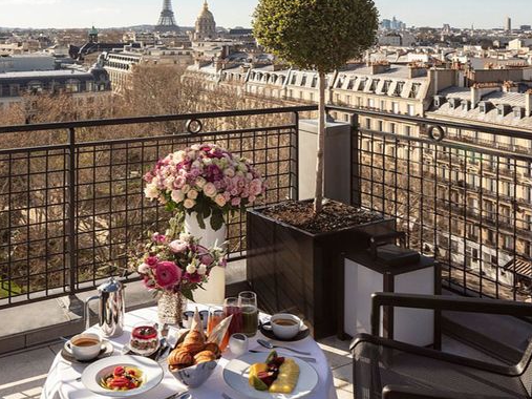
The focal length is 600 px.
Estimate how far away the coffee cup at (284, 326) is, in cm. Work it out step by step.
Edges: (270, 326), (303, 326)
Actual span ~ 11.9 cm
Span in the image = 303 - 270 = 33 px
Distance from the camera = focal length * actual span / span in the image = 600 * 11.9 / 33 = 216.4 cm
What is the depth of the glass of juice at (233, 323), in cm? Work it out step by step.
Edges: (228, 297), (225, 347)
Actual span ~ 16.8 cm
Span in the image = sqrt((228 - 225)**2 + (347 - 297)**2) = 50 px
Distance from the camera = focal length * actual span / span in the image = 600 * 16.8 / 50 = 201.6 cm
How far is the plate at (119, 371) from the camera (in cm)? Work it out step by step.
Edges: (81, 375), (164, 374)
Actual span ~ 25.5 cm
Span in the image = sqrt((164 - 81)**2 + (375 - 374)**2) = 83 px
Distance from the camera = focal length * actual span / span in the image = 600 * 25.5 / 83 = 184.3 cm
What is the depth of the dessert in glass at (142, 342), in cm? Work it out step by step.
Edges: (144, 325), (144, 355)
Actual span ~ 10.2 cm
Span in the image = 355 - 325 = 30 px
Distance from the camera = focal length * actual span / span in the image = 600 * 10.2 / 30 = 204.0 cm
